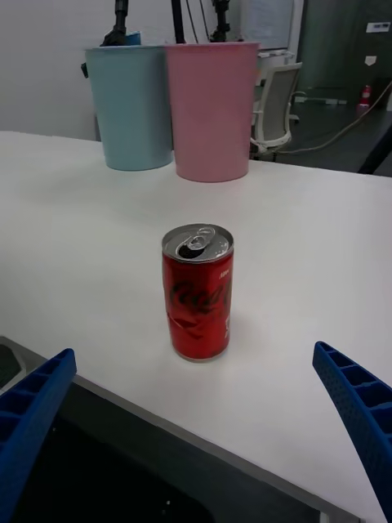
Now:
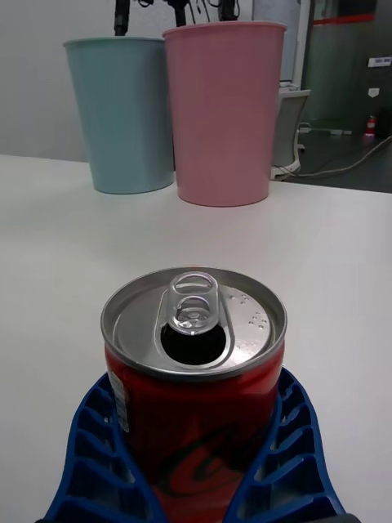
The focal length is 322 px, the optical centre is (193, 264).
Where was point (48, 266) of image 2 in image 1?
[87, 226]
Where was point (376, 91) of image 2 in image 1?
[372, 60]
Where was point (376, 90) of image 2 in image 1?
[373, 58]
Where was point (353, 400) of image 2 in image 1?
[276, 294]
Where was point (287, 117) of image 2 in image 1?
[278, 90]
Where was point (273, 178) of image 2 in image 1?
[264, 151]
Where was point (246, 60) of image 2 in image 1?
[228, 71]
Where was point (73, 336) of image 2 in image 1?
[114, 266]
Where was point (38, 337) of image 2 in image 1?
[93, 266]
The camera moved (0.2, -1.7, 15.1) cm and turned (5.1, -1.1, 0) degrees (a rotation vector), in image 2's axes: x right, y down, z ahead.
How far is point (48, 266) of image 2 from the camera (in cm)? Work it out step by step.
In image 1: (87, 226)
Lens distortion: small
Without the rotation = (87, 226) rotated by (-5.1, 1.1, 0) degrees = (94, 255)
Parallax in x = 94 - 48 = 46 px
Pixels from centre = 94 - 193 = -99 px
Depth = (focal length × move right - pixels from centre × move ahead) / parallax = (322 × 0.2 - (-99) × 15.1) / 46 = (64.4 - (-1494.9)) / 46 = 1559.3 / 46 = 33.9 cm
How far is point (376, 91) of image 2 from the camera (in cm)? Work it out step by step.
In image 1: (372, 60)
Lens distortion: too large to triangulate
Depth ≈ 556.5 cm
